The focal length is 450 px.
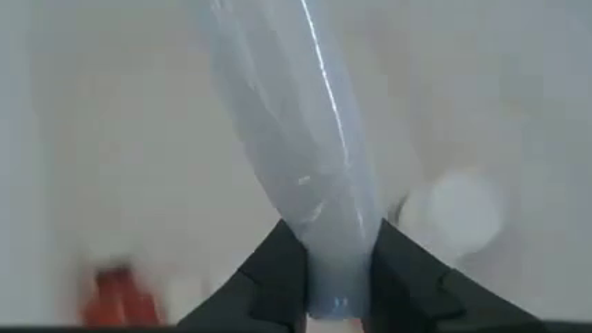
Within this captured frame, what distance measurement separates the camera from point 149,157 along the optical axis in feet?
1.144

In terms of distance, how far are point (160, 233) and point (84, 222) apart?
0.056m

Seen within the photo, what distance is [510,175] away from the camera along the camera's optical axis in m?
0.389

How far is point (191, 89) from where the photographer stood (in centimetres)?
37.5

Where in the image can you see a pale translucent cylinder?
[282,114]

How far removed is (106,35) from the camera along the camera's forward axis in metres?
0.381

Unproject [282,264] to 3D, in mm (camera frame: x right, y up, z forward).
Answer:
(-2, -17, 79)

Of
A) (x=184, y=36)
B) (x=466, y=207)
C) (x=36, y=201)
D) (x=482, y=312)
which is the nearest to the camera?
(x=482, y=312)

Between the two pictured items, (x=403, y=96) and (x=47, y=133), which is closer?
(x=47, y=133)

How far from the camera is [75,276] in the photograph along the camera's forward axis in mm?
310

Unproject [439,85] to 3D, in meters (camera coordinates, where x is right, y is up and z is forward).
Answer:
(0.128, 0.072, 0.407)

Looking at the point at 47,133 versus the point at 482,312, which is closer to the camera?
the point at 482,312

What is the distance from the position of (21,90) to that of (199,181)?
163 mm

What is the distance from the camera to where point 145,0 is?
399 mm

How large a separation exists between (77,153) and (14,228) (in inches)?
2.74

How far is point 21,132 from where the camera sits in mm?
340

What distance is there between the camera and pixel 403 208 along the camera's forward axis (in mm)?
318

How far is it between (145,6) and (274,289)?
389mm
